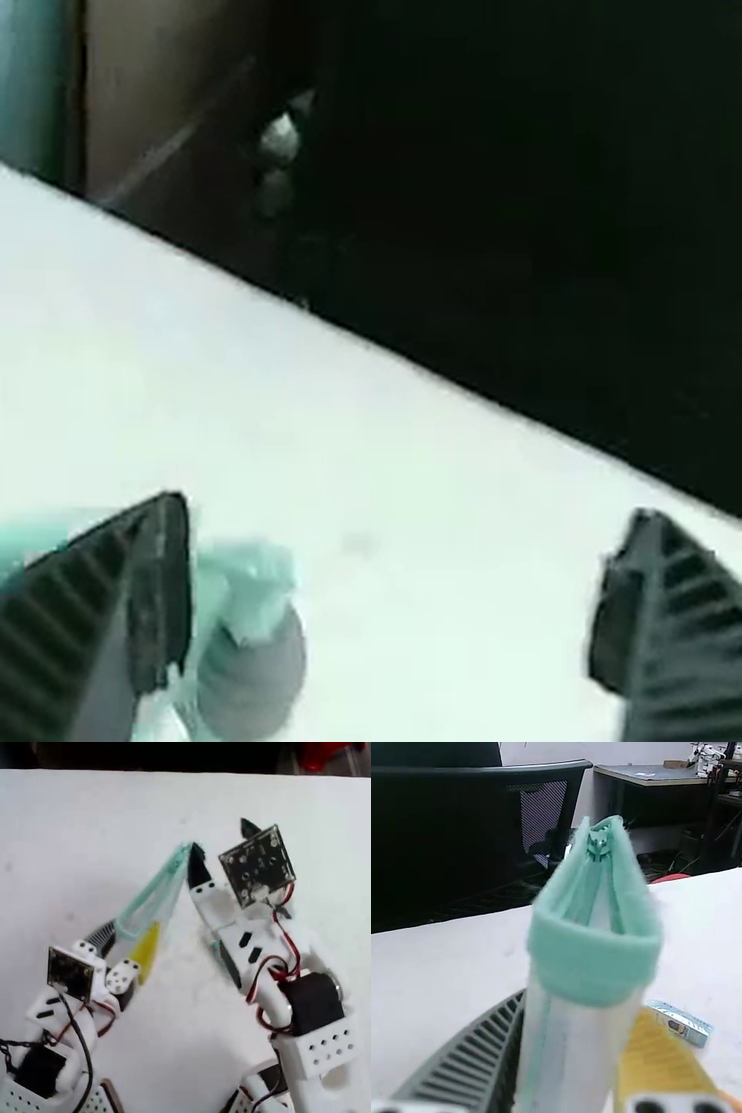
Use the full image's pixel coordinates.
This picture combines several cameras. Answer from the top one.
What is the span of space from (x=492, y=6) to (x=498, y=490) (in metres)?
0.268

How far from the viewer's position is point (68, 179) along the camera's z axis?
4.113 ft

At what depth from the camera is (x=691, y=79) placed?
60.3cm

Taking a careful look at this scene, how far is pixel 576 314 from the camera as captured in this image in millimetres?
777

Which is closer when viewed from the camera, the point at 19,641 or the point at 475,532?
the point at 19,641

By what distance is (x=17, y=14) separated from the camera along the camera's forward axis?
118.7 centimetres

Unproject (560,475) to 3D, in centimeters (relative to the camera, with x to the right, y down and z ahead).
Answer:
(7.6, 4.2, 50.0)

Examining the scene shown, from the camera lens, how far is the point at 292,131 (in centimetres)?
86.5

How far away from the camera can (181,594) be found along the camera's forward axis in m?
0.129

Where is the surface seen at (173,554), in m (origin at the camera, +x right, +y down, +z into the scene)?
(-0.020, 0.019, 0.126)

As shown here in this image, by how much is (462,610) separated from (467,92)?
34.4 cm

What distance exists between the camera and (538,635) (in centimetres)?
43.8

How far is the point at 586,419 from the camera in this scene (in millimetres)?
811

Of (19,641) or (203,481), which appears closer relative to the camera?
(19,641)

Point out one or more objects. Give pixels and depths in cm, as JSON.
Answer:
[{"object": "black chair", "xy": [646, 147], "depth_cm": 65.6}]

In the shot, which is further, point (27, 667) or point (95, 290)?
point (95, 290)

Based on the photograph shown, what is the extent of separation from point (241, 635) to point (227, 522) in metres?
0.311

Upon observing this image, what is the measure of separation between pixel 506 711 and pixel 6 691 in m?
0.335
